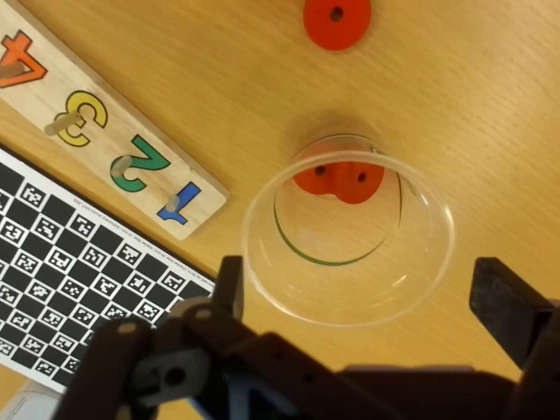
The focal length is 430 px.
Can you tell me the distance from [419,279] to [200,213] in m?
0.174

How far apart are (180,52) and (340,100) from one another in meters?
0.101

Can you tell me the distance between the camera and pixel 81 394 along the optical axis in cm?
8.5

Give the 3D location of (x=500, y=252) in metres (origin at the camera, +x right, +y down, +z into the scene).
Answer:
(0.159, 0.031, 0.309)

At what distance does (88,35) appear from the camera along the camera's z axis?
0.843 ft

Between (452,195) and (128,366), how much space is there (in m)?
0.251

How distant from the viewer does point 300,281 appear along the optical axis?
32.9 cm

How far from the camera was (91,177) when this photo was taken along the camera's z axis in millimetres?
307

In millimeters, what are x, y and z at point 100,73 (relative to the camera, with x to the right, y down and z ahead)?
(-113, -85, 268)

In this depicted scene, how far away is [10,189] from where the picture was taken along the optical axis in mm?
308

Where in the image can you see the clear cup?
(346, 291)

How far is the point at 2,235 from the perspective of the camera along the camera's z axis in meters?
0.327

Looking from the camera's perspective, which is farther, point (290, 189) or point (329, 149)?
point (290, 189)

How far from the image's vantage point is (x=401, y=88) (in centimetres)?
25.7

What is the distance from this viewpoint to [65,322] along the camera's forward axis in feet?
1.207

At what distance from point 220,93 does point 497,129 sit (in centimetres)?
17.3

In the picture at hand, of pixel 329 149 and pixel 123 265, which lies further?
pixel 123 265
